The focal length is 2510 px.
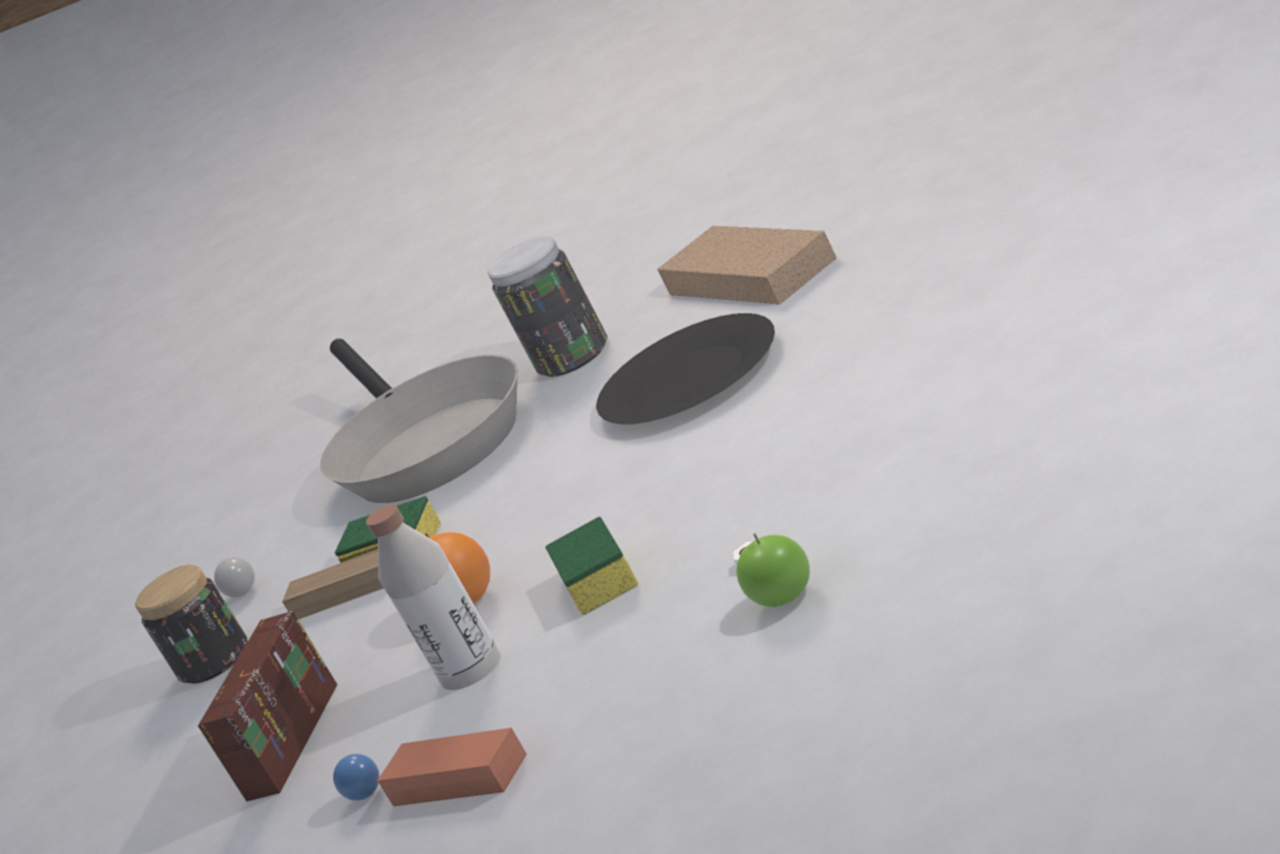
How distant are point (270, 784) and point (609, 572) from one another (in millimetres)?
353

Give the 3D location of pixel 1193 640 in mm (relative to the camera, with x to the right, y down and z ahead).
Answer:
(398, 153, 1803)

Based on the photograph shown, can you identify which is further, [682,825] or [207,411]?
[207,411]

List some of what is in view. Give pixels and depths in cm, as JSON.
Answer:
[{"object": "pan", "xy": [421, 426], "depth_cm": 280.0}, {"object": "bottle", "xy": [432, 602], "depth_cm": 219.9}]

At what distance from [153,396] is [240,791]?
1.189 m

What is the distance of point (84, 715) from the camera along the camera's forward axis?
8.363 ft

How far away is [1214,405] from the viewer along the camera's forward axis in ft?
6.802

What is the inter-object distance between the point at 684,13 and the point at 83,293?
1.032 metres

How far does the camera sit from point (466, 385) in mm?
2800

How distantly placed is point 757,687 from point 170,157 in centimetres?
265.6

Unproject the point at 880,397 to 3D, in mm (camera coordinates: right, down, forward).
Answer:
(226, -28, 2361)

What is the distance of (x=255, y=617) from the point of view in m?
2.568

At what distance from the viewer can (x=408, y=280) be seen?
3.263 metres

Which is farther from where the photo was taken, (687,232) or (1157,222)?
(687,232)

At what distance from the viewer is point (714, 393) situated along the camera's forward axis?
2497mm

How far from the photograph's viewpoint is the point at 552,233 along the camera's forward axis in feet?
10.399

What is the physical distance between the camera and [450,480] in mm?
2641

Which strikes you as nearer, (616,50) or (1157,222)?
(1157,222)
